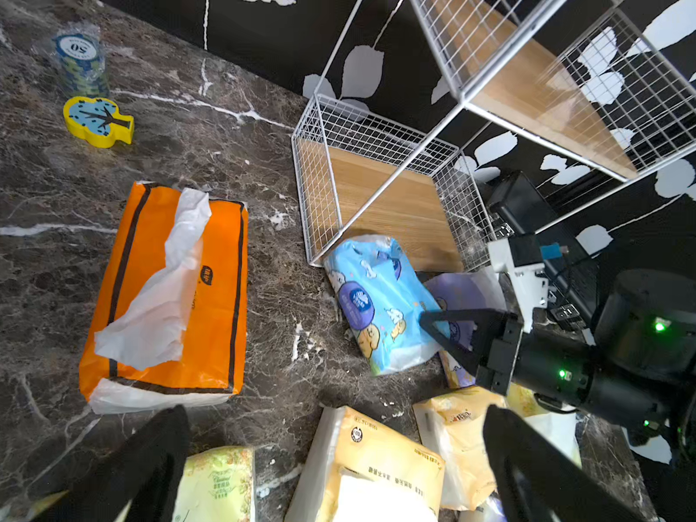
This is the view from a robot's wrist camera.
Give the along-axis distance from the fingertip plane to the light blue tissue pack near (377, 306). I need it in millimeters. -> approximately 203 millimeters
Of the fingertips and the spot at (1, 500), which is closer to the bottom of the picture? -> the spot at (1, 500)
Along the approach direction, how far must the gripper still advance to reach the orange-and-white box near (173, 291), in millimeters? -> approximately 98 millimeters
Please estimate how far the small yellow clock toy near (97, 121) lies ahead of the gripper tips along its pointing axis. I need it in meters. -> approximately 0.257 meters
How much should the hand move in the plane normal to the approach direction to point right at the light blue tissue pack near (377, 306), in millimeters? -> right 39 millimeters, then down 104 millimeters
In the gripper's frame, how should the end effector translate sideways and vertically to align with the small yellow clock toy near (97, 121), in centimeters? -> left 24.3 centimeters, then up 6.7 centimeters
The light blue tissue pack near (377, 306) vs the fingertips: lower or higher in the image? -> higher
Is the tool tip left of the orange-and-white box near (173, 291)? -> no
